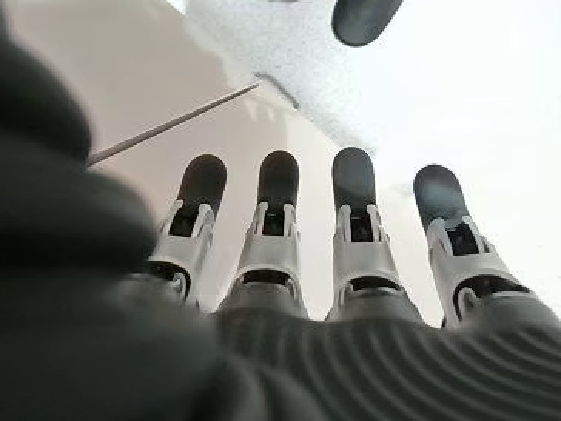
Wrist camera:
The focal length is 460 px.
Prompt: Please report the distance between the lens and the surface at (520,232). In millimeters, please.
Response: It's roughly 554 mm from the lens.

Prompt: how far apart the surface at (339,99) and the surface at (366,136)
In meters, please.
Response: Best guess: 0.05 m.

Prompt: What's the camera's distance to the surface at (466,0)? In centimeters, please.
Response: I'd say 49 cm.

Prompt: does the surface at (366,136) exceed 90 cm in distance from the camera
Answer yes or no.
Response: no

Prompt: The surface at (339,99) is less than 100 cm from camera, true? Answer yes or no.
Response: yes

